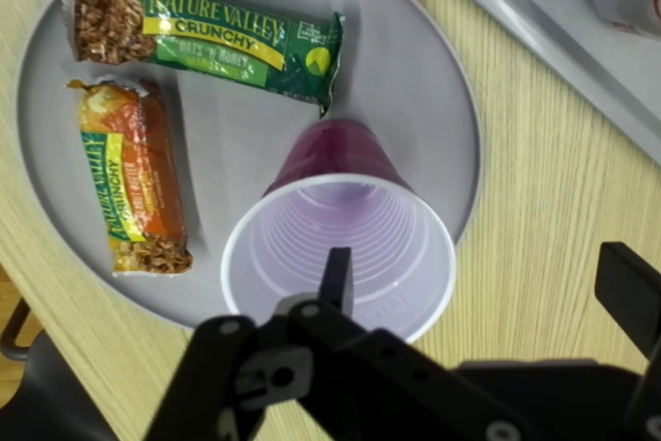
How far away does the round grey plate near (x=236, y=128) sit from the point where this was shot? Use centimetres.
26.8 cm
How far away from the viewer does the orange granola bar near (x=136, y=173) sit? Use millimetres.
244 mm
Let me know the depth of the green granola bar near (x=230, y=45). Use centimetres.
22.1 cm
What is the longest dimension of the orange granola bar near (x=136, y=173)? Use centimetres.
11.6 cm
